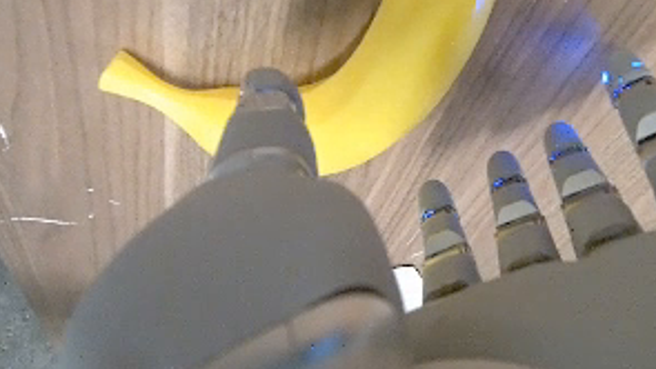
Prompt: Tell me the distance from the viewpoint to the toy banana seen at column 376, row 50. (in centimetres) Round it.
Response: 16 cm

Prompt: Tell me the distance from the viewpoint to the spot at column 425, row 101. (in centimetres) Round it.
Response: 17 cm

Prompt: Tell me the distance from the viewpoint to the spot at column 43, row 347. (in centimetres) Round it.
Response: 80 cm

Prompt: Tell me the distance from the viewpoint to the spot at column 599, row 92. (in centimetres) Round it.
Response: 19 cm

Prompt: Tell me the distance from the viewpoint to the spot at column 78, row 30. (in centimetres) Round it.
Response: 21 cm

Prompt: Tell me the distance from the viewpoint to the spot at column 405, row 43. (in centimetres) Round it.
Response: 15 cm

